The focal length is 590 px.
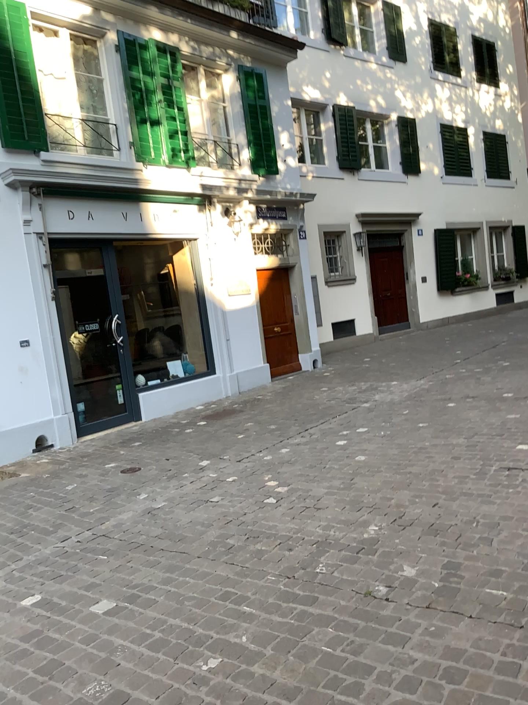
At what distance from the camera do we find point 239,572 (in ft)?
10.1

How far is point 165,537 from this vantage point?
380 cm

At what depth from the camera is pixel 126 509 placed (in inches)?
177

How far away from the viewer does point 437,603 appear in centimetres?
252

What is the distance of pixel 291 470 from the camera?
4957 millimetres

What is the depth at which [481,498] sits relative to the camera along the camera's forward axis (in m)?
3.63

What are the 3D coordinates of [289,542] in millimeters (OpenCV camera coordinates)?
(151, 1145, 3404)

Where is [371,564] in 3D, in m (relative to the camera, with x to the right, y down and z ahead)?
(0.55, 1.11, 2.96)

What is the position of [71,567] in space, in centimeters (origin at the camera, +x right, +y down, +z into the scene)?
(-114, 133, 351)

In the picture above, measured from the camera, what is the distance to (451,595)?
8.42 feet

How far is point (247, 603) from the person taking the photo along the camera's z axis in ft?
9.00

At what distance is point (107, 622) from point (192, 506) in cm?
161

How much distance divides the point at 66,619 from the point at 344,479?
90.0 inches

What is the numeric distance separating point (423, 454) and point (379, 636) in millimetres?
2637

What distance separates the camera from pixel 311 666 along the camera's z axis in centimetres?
219
